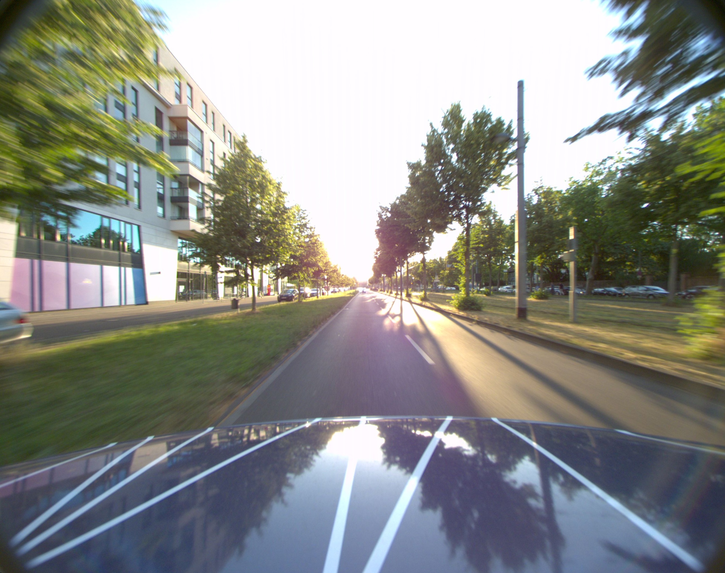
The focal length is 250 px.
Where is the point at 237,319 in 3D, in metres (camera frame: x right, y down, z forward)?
(-5.99, 1.43, 12.00)

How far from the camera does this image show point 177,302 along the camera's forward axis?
2637 cm

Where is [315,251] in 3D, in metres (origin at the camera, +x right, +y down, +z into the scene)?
(-4.63, -3.65, 24.44)

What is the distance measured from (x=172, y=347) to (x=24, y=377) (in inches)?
94.9

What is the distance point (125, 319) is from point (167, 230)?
14981mm

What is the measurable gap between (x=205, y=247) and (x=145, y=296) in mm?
16064

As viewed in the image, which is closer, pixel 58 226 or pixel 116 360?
pixel 116 360

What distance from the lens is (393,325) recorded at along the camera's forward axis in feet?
35.5

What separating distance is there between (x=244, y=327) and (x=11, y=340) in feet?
17.5

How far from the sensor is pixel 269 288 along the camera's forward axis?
50.8 m

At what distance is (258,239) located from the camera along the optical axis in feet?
47.6

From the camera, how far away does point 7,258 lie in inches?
538

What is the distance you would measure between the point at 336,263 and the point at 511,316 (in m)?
34.5

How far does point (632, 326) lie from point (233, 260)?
646 inches

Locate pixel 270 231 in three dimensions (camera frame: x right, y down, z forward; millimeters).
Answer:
(-4559, -2811, 12488)

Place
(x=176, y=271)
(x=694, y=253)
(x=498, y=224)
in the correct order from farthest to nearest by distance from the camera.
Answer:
(x=694, y=253) → (x=498, y=224) → (x=176, y=271)

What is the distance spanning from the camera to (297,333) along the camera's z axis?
7.71 m

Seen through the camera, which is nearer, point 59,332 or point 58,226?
point 58,226

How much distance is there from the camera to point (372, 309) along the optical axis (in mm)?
19078

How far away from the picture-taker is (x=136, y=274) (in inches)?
851

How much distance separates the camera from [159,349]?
6.33 m

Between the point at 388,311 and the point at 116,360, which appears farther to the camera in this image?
the point at 388,311

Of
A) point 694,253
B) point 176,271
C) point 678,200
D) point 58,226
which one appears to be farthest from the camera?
point 694,253
